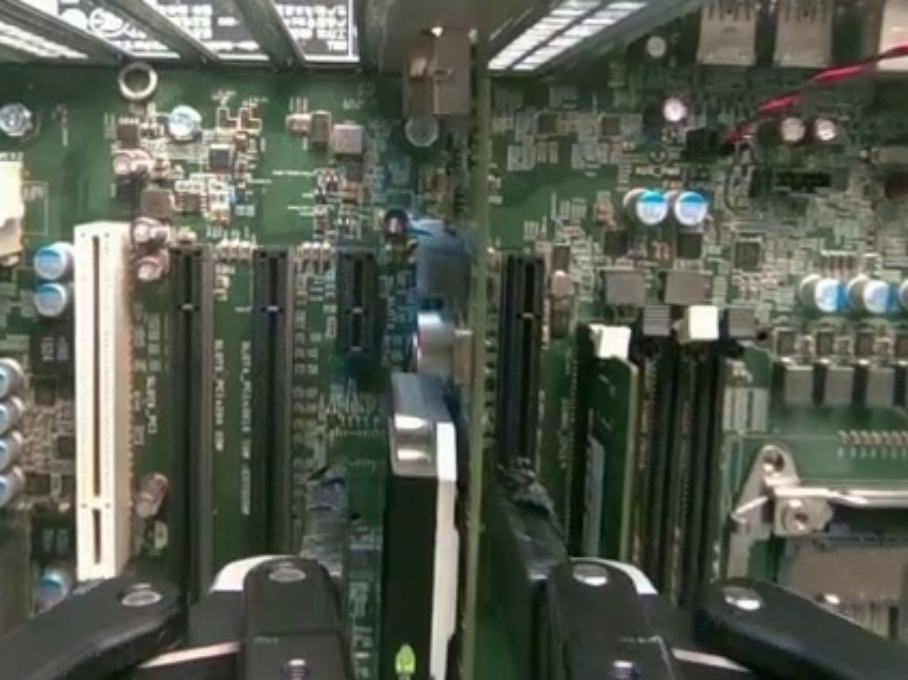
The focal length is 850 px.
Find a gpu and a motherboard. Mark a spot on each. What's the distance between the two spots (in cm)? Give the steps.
Gpu: pixel (420, 547), depth ≈ 14.7 cm
Motherboard: pixel (254, 168), depth ≈ 21.0 cm
Offset in the image plane ≈ 8.1 cm
Depth offset = 21.0 − 14.7 = 6.3 cm
Straight-line distance = √(offset in the image plane² + depth offset²) = √(8.1² + 6.3²) = 10.3 cm
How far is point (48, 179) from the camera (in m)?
0.209
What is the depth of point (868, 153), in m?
0.211
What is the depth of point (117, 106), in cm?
20.8
